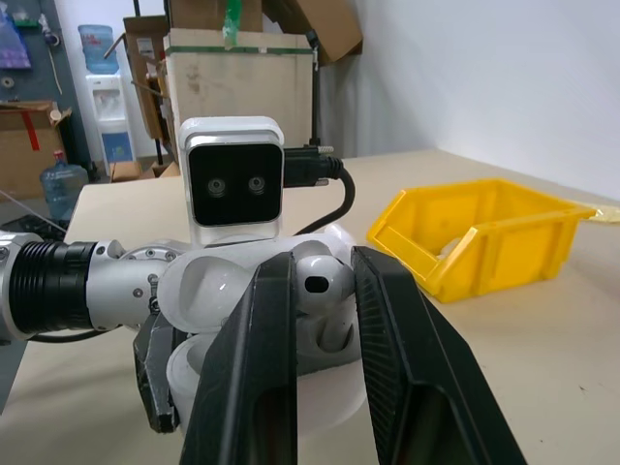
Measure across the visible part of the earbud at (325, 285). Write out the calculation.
True size ~ 1.5 cm
Edges: (325, 255), (325, 314)
Size in the image = 314 - 255 = 59 px
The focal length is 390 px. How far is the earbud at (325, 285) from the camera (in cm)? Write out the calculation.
Distance from the camera = focal length * true size / size in the image = 390 * 1.5 / 59 = 9.9 cm
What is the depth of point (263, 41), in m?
1.043
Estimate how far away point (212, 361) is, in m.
0.064
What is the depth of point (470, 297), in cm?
34.3
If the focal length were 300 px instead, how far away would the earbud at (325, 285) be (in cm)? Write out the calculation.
Distance from the camera = focal length * true size / size in the image = 300 * 1.5 / 59 = 7.6 cm
